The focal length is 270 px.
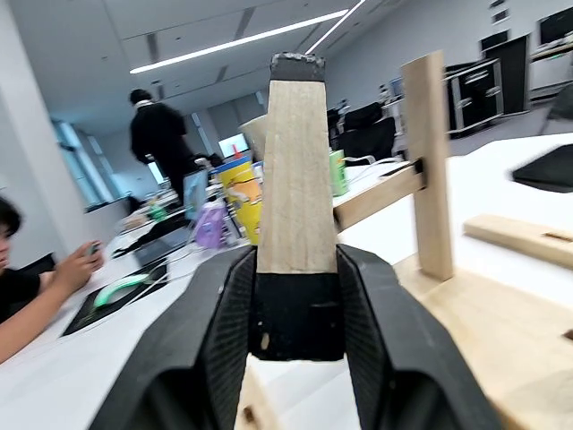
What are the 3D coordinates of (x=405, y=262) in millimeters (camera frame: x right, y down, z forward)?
(140, 34, 336)

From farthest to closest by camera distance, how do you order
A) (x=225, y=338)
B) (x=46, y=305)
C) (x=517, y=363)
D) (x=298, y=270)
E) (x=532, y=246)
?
(x=46, y=305)
(x=532, y=246)
(x=517, y=363)
(x=298, y=270)
(x=225, y=338)

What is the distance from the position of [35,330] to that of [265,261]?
0.83 m

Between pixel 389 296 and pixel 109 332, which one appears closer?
pixel 389 296

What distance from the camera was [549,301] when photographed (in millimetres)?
219

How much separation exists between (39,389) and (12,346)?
0.920 feet

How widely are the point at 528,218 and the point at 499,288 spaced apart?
0.20 meters

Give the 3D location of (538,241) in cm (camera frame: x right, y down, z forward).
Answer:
(26.7, 0.8, 29.3)

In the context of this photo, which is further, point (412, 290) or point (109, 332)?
point (109, 332)

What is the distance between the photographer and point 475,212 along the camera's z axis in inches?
17.23

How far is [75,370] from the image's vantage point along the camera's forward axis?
426 mm

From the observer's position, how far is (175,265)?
2.547 ft

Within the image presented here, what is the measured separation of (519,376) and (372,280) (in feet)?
0.60

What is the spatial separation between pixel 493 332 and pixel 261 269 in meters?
0.22

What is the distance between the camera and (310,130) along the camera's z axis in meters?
0.12

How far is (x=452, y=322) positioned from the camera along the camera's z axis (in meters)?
0.23

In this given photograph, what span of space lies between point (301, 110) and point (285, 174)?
0.128ft

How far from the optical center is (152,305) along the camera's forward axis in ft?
1.85

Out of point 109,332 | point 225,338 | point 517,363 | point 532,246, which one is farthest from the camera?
point 109,332

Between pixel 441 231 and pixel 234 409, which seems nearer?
pixel 234 409

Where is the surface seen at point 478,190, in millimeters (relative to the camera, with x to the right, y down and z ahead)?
(348, -82, 507)

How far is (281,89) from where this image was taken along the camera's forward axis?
5.36 inches

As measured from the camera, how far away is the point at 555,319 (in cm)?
20.3
